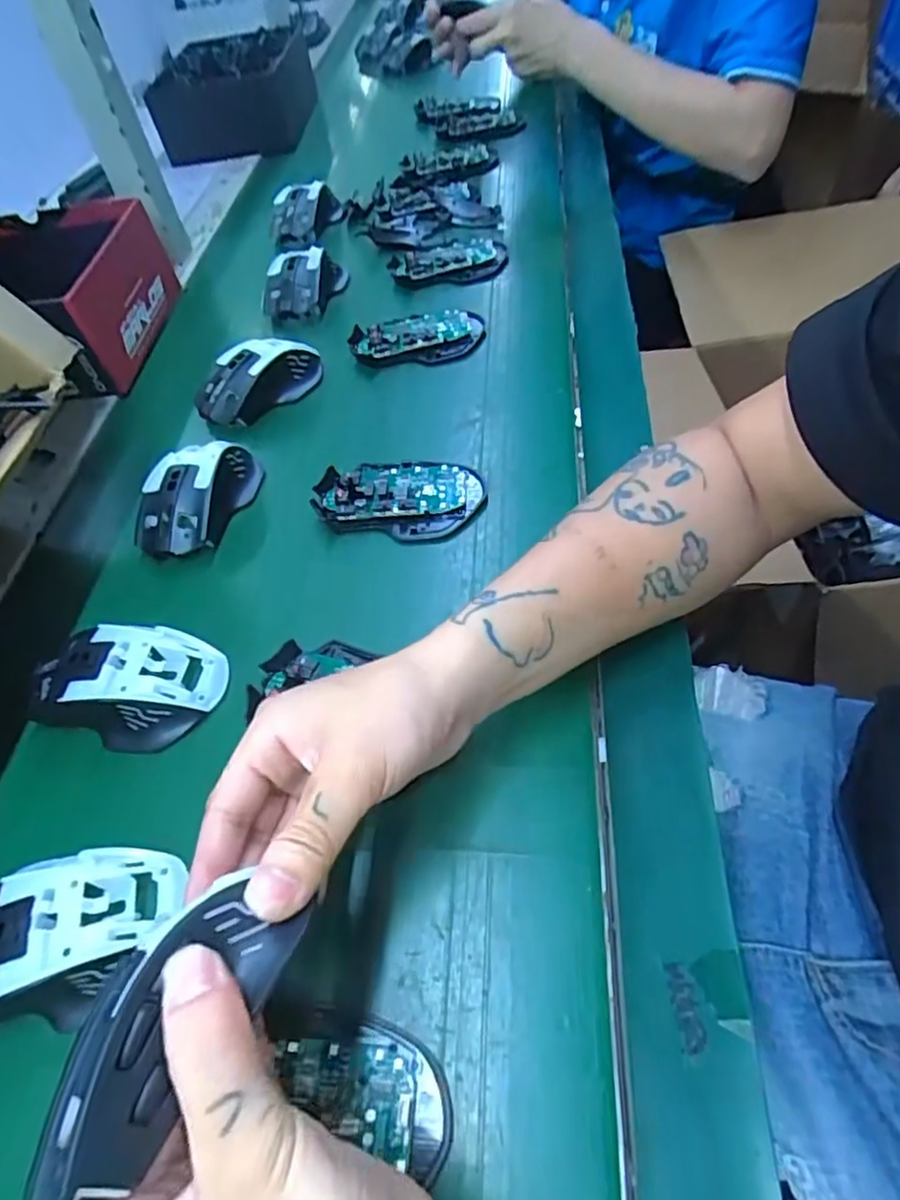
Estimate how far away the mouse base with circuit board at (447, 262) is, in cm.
65.1
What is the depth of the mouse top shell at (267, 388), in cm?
53.7
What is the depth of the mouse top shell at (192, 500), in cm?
46.4
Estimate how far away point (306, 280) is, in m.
0.605
